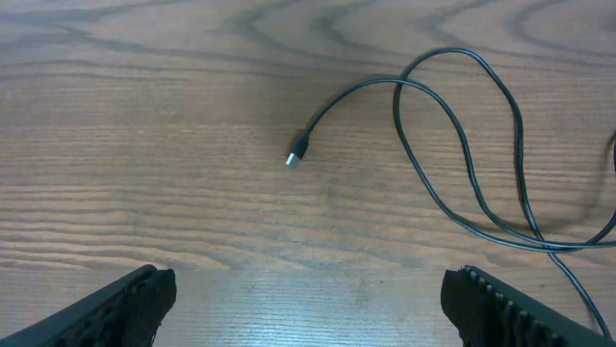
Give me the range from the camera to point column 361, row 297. Approx. 28.9 cm.
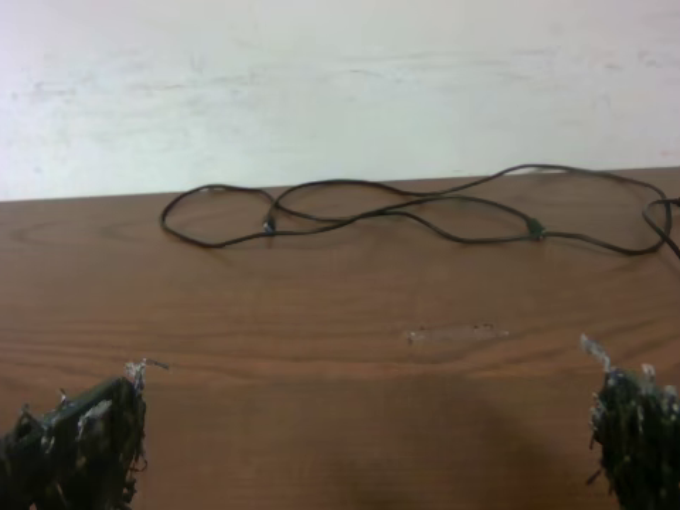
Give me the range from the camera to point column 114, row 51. Approx. 55.1 cm.
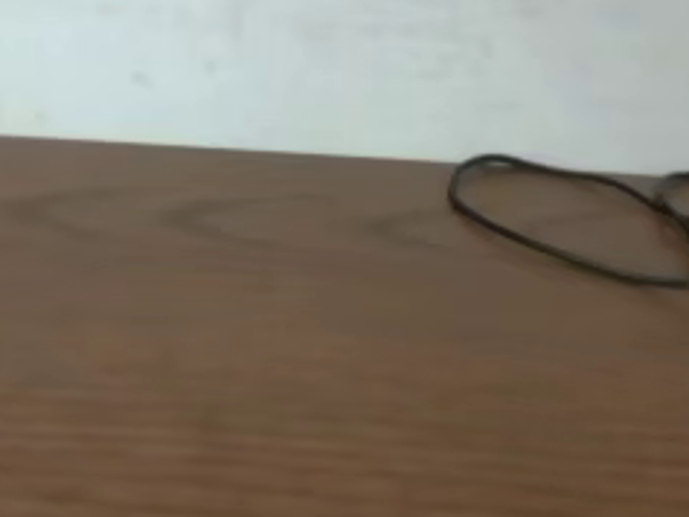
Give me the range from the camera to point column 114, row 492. Approx. 33.8 cm.
